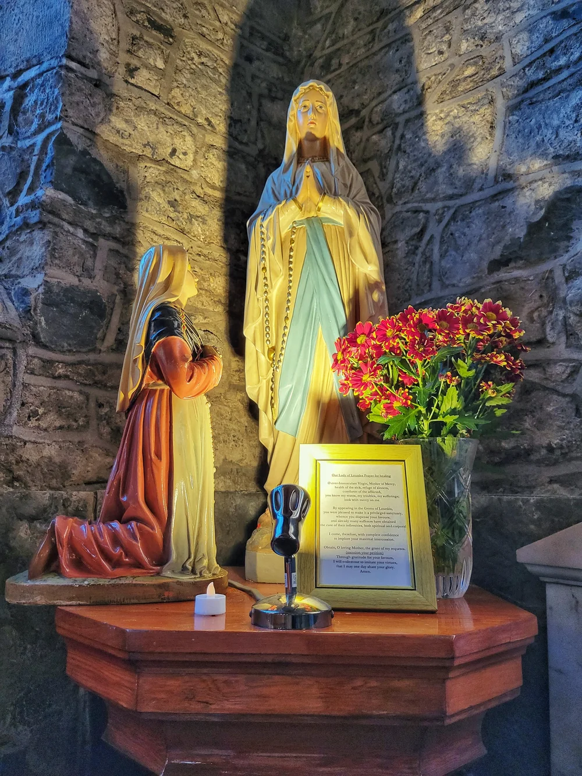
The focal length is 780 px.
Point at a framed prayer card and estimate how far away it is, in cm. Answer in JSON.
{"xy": [365, 528], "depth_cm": 103.5}
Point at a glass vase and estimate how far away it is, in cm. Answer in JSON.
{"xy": [449, 510], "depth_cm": 109.3}
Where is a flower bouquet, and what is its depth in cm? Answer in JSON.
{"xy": [437, 403], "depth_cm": 110.9}
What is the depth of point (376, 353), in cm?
111.6
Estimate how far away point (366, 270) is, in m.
1.486
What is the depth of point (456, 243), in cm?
154.2
